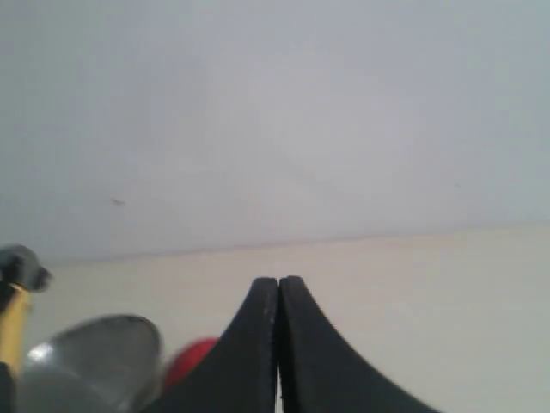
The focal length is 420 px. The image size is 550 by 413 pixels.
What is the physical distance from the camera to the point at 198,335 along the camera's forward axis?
557 millimetres

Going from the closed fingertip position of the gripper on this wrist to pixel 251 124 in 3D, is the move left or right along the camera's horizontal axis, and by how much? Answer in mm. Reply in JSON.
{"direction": "left", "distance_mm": 34}

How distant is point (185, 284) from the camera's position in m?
0.664

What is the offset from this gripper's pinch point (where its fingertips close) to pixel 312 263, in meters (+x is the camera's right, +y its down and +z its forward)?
(0.057, 0.080, 0.525)

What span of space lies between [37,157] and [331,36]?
51.2 centimetres

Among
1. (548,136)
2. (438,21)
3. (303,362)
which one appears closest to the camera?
(303,362)

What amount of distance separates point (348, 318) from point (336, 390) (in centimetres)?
48.9

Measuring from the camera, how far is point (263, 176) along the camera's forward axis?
25.80 inches

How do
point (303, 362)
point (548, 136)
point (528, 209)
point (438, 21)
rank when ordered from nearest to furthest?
point (303, 362)
point (438, 21)
point (548, 136)
point (528, 209)

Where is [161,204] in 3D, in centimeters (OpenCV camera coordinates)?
(-18.9, 2.5, 71.4)

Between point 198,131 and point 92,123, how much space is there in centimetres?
16.9

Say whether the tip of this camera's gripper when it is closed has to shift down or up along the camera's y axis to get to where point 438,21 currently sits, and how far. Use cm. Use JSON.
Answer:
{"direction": "up", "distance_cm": 23.4}

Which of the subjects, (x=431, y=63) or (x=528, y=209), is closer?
(x=431, y=63)

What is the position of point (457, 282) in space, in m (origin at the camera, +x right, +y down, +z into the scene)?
(0.237, 0.120, 0.551)

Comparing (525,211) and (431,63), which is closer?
(431,63)

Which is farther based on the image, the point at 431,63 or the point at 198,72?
the point at 198,72

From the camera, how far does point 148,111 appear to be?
631 millimetres

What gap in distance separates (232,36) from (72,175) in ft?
1.200

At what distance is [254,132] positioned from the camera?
24.41 inches

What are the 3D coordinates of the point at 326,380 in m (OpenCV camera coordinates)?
(0.009, 0.031, 0.069)

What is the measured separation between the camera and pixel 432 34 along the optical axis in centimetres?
51.8

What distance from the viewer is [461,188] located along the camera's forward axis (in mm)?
615

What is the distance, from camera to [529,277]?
53.4cm

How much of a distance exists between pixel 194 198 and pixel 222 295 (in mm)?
169

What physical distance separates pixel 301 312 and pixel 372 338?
440 millimetres

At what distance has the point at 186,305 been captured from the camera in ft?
2.024

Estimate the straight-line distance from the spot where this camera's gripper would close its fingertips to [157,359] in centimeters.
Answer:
45.5
